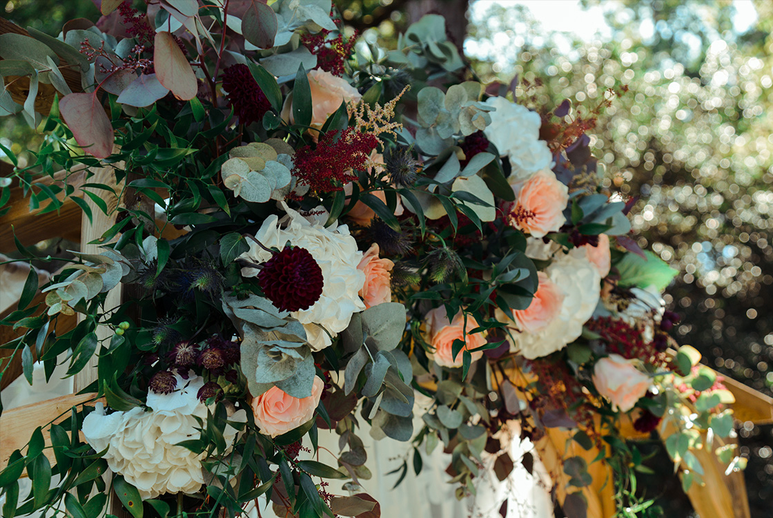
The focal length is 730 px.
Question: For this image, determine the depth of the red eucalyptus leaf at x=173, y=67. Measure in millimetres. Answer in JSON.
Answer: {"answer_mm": 655}

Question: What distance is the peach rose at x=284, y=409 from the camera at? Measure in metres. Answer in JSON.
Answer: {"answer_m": 0.674}

